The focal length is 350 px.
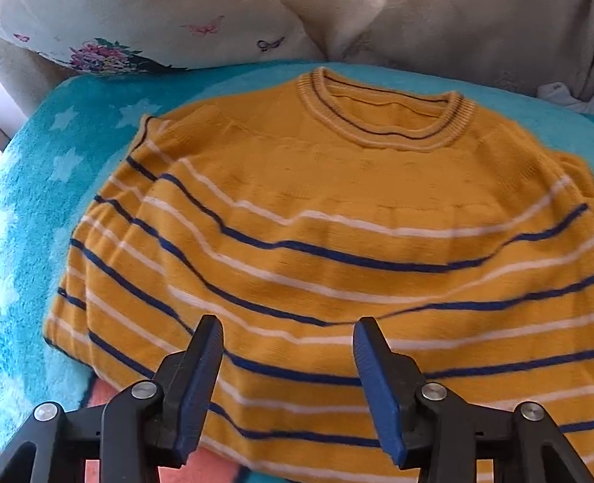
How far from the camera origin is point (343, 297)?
18.9 centimetres

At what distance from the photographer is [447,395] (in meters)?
0.073

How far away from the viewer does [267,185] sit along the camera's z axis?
0.241 m

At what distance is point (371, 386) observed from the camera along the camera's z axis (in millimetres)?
90

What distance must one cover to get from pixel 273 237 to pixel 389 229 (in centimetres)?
7.0

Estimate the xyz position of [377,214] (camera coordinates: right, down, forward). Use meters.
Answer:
(0.050, -0.017, 0.211)

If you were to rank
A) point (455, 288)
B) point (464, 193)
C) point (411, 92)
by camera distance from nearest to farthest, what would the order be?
1. point (455, 288)
2. point (464, 193)
3. point (411, 92)

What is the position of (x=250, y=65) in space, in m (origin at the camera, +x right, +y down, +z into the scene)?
(-0.049, -0.185, 0.328)

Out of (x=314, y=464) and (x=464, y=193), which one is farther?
(x=464, y=193)

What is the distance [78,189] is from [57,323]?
0.153 m

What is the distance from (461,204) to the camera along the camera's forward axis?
21.2cm

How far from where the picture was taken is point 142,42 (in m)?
0.268

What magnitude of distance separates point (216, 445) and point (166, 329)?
0.075m

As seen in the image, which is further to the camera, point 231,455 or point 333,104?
point 333,104

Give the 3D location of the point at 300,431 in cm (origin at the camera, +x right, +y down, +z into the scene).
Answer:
(0.2, 9.4, 15.3)

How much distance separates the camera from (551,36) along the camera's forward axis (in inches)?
9.02

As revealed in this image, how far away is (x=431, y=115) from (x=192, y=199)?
7.64 inches

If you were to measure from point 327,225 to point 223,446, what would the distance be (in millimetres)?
142

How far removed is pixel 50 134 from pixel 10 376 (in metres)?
0.316

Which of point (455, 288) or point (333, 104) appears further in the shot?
point (333, 104)

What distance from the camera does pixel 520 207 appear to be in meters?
0.196

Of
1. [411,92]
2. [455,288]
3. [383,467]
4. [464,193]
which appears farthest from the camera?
[411,92]

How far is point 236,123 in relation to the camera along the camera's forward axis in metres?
0.281
